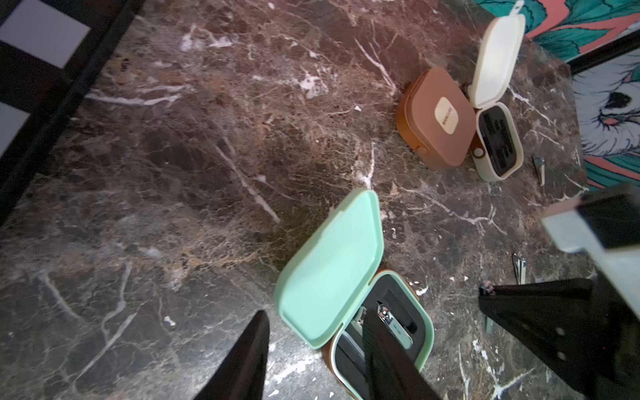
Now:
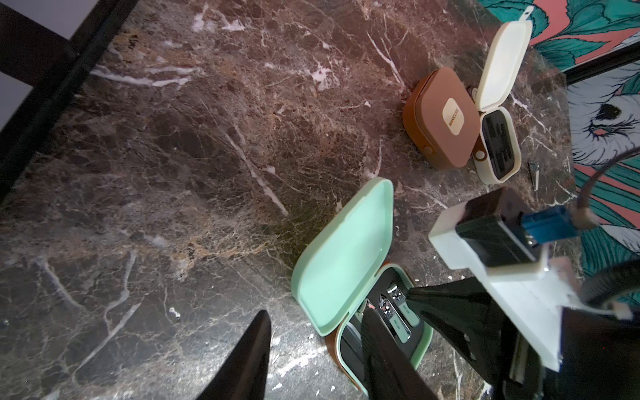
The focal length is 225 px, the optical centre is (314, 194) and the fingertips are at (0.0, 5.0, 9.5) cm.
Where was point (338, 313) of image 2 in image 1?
[332, 319]
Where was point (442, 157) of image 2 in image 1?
[437, 157]
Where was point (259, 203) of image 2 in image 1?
[250, 212]
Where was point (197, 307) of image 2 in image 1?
[191, 315]
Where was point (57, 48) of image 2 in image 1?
[52, 77]
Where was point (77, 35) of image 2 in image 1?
[71, 63]
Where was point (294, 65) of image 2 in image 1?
[282, 75]
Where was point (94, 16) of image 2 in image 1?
[86, 44]
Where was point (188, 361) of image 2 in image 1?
[184, 368]
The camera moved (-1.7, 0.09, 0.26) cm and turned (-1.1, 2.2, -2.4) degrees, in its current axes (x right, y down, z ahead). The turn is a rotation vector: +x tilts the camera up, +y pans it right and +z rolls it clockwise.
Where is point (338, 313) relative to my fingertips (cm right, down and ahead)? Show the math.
Same point in image 1: (332, 319)
Lens distortion: small
Without the rotation = (332, 319) rotated by (1.1, -2.2, 2.4) degrees = (318, 314)
Shift in x = 318 - 338 = -20 px
Pixels from centre = 318 - 314 = 4 px
Depth = (focal length · move right - pixels from centre · move ahead) / shift = (225 · (-1.7) - 4 · 0.26) / (-20) = (-382.5 - 1.04) / (-20) = -383.54 / (-20) = 19.2 cm
Right of the camera ≈ 2.1 cm
Down from the camera ≈ 9.5 cm
From the fingertips = (right, down, depth) - fingertips = (2.1, 9.5, 19.2) - (0.0, 5.0, 9.5) = (2.1, 4.5, 9.7) cm
Between the fingers? no
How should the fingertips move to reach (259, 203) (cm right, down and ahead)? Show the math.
Same point in image 1: (250, 212)
Lens distortion: small
Without the rotation = (250, 212) rotated by (1.1, -2.2, 2.4) degrees = (240, 205)
Shift in x = 240 - 259 = -19 px
Pixels from centre = 240 - 314 = -74 px
Depth = (focal length · move right - pixels from centre · move ahead) / shift = (225 · (-1.7) - (-74) · 0.26) / (-19) = (-382.5 - (-19.24)) / (-19) = -363.26 / (-19) = 19.1 cm
Right of the camera = (x - centre x) · depth / focal length = (259 - 314) · 19.1 / 225 = -4.7 cm
Down from the camera = (y - centre y) · depth / focal length = (203 - 194) · 19.1 / 225 = 0.8 cm
From the fingertips = (right, down, depth) - fingertips = (-4.7, 0.8, 19.1) - (0.0, 5.0, 9.5) = (-4.7, -4.2, 9.6) cm
Between the fingers? no
